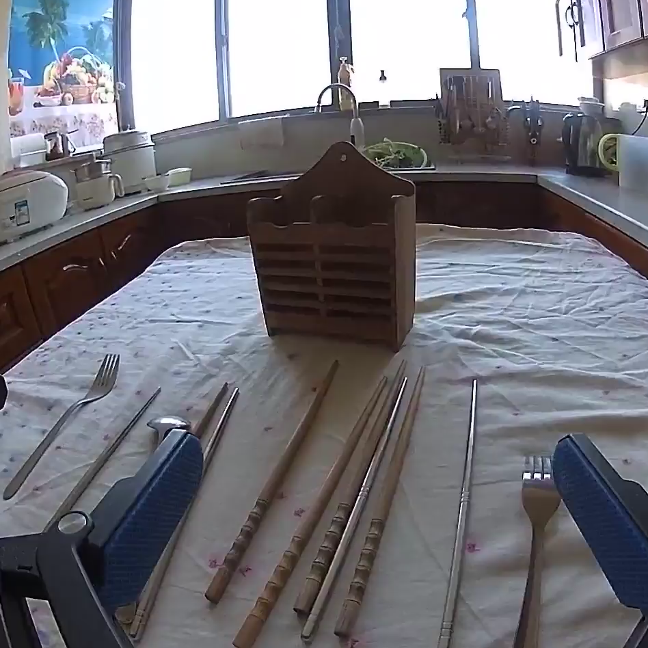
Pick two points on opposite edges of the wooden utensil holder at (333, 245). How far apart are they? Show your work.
True size ≈ 18.9 cm
Edge pixels: (331, 146), (331, 335)
Apparent size = 335 - 146 = 189 px
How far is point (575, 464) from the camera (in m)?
0.09
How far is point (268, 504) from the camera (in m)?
0.22
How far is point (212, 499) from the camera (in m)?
0.23
